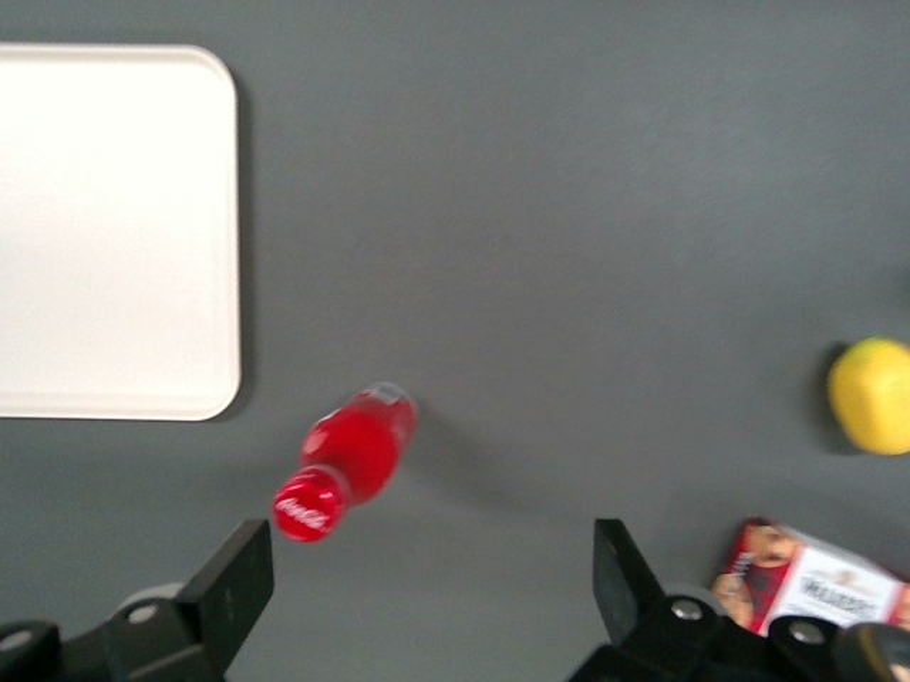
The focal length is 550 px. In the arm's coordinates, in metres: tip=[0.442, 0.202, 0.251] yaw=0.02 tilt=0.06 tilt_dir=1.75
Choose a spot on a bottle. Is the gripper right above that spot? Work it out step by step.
Bottle: at (351, 448)
Spot straight below the gripper: (453, 387)
Offset right in the picture ≈ -0.049 m
Offset up in the picture ≈ -0.010 m
Picture right, in the arm's axes = (cos(yaw), sin(yaw)) = (cos(0.02), sin(0.02)) = (1.000, 0.020)
Picture up, in the arm's axes = (-sin(yaw), cos(yaw)) = (-0.020, 1.000)
Move = offset right × picture right + offset up × picture up = -0.049 × (1.000, 0.020) + (-0.010) × (-0.020, 1.000) = (-0.049, -0.011) m
New position = tip + move = (0.442, 0.202) + (-0.049, -0.011) = (0.393, 0.191) m
Distance to move = √((-0.049)² + (-0.011)²) = 0.050 m
Lined up (within 0.02 m)? 0.050 ≥ 0.02, so no
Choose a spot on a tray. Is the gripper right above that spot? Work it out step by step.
Tray: at (121, 316)
Spot straight below the gripper: (453, 387)
Offset right in the picture ≈ -0.248 m
Offset up in the picture ≈ 0.059 m
Picture right, in the arm's axes = (cos(yaw), sin(yaw)) = (cos(0.02), sin(0.02)) = (1.000, 0.020)
Picture up, in the arm's axes = (-sin(yaw), cos(yaw)) = (-0.020, 1.000)
Move = offset right × picture right + offset up × picture up = -0.248 × (1.000, 0.020) + 0.059 × (-0.020, 1.000) = (-0.249, 0.054) m
New position = tip + move = (0.442, 0.202) + (-0.249, 0.054) = (0.193, 0.256) m
Distance to move = √((-0.249)² + 0.054²) = 0.255 m
Lined up (within 0.02 m)? 0.255 ≥ 0.02, so no
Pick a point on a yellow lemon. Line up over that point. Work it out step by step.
Yellow lemon: at (870, 377)
Spot straight below the gripper: (453, 387)
Offset right in the picture ≈ 0.281 m
Offset up in the picture ≈ 0.009 m
Picture right, in the arm's axes = (cos(yaw), sin(yaw)) = (cos(0.02), sin(0.02)) = (1.000, 0.020)
Picture up, in the arm's axes = (-sin(yaw), cos(yaw)) = (-0.020, 1.000)
Move = offset right × picture right + offset up × picture up = 0.281 × (1.000, 0.020) + 0.009 × (-0.020, 1.000) = (0.281, 0.015) m
New position = tip + move = (0.442, 0.202) + (0.281, 0.015) = (0.723, 0.217) m
Distance to move = √(0.281² + 0.015²) = 0.281 m
Lined up already (within 0.02 m)? 0.281 ≥ 0.02, so no
